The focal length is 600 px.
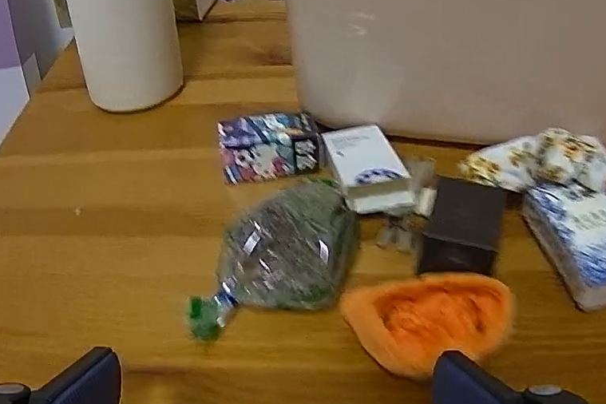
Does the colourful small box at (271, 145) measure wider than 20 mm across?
yes

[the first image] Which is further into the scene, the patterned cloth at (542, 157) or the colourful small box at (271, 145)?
the colourful small box

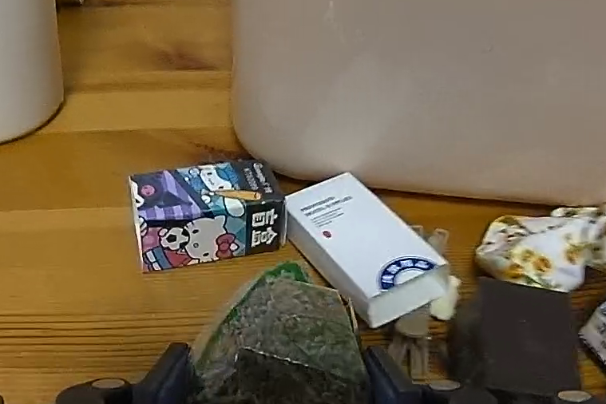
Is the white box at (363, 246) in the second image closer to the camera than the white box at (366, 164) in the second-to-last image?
yes

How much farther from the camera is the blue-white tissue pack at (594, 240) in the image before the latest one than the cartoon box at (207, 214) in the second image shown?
42 mm

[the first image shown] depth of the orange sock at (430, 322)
209 mm

